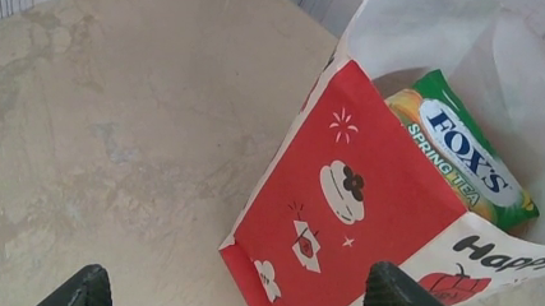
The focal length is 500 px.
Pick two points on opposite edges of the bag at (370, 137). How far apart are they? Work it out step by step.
True size ≈ 27.9 cm
Endpoints: (237, 222), (532, 34)
Size in the image = √((532 - 237)² + (222 - 34)²) = 350 px
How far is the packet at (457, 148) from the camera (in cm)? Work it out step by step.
True size ≈ 12.6 cm
Endpoints: (412, 86), (514, 227)
Size in the image = √((514 - 412)² + (227 - 86)²) = 174 px
Depth = focal length · true size / size in the image = 500 · 12.6 / 174 = 36.2 cm
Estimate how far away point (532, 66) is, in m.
0.37
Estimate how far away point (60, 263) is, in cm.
42.4
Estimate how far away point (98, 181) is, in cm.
48.2
